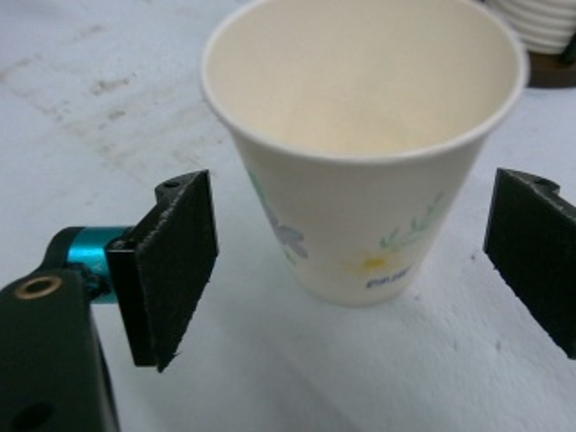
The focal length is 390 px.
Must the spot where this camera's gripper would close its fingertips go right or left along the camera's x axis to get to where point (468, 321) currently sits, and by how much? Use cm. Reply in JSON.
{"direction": "right", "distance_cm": 4.1}

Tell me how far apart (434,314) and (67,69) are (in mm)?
251

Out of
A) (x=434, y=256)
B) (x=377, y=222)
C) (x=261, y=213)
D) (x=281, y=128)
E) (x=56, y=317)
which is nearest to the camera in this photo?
(x=56, y=317)

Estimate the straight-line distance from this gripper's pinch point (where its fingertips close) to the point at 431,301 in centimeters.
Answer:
4.2

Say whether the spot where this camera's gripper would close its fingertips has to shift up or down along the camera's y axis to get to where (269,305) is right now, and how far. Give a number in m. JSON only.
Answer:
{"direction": "down", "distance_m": 0.024}

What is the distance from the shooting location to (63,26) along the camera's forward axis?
0.286 m

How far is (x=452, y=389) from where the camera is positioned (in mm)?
112

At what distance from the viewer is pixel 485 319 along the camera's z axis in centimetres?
12.3

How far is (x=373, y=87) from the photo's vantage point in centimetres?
11.8

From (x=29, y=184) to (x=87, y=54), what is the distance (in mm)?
113

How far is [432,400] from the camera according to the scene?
0.365 ft

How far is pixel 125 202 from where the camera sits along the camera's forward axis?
0.174 m

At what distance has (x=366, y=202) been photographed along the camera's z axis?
7.9 cm

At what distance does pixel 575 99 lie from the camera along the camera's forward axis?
18.3 centimetres

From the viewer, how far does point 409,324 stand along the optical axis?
125mm

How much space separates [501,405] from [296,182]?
0.296ft

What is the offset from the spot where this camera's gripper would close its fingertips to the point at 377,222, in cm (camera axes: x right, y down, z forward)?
(0.2, -0.5, -2.5)

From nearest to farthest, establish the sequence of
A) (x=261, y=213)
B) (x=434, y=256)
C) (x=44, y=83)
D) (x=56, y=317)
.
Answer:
(x=56, y=317) < (x=434, y=256) < (x=261, y=213) < (x=44, y=83)

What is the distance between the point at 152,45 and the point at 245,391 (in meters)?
0.224

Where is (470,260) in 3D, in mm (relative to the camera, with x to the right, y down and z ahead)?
(66, 16, 137)

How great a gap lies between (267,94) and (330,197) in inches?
1.79

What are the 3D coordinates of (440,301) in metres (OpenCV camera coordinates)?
(0.052, 0.029, 0.129)

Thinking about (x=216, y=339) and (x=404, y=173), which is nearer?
(x=404, y=173)

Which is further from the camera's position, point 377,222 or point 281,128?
point 281,128

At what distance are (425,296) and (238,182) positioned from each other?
3.57 inches

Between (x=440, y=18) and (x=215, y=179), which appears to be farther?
(x=215, y=179)

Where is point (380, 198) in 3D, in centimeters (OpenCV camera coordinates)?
(1.9, -0.3, 7.8)
